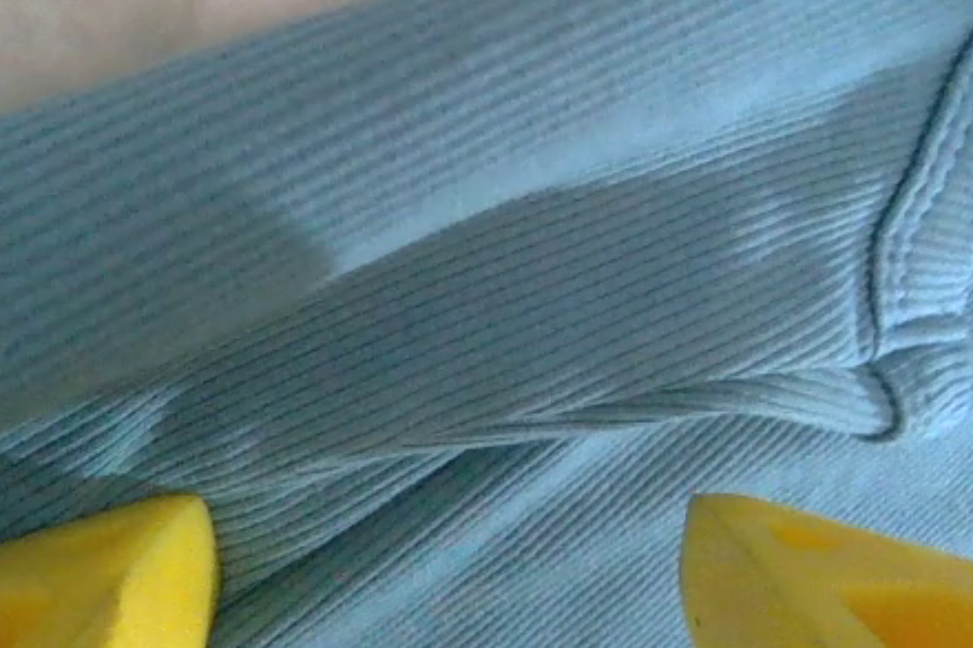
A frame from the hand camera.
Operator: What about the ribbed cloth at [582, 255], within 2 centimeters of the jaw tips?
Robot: nope
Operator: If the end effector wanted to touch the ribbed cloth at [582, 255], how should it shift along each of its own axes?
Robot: right: 1.6 centimeters, up: 2.3 centimeters, forward: 2.1 centimeters
